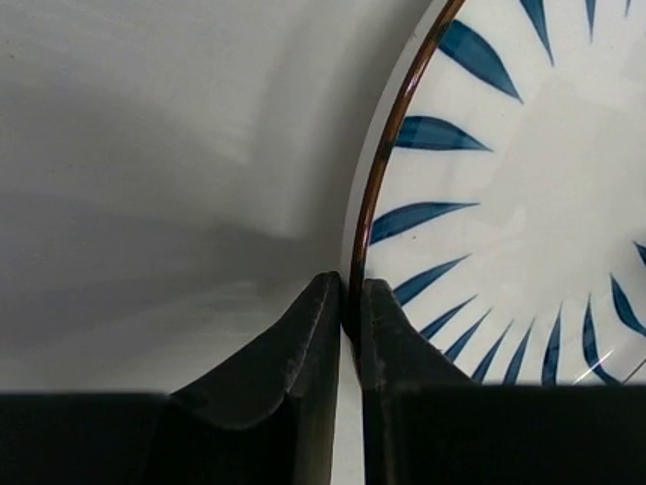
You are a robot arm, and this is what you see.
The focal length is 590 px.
Q1. Looking at this photo, what's the depth of the point at x=73, y=336?
A1. 0.134 meters

Q2. depth of the point at x=563, y=244 relative to the point at x=202, y=469, how much more
A2. 0.159 meters

Q3. Not the pixel distance, the real one: how far is the point at x=563, y=244 from the point at x=450, y=238?
A3. 0.059 meters

Q4. Pick the farther one: the point at x=514, y=341 or the point at x=450, y=238.
A4. the point at x=514, y=341

Q5. How far is the point at x=639, y=70 from me, looking through this camera?
A5. 0.182 meters

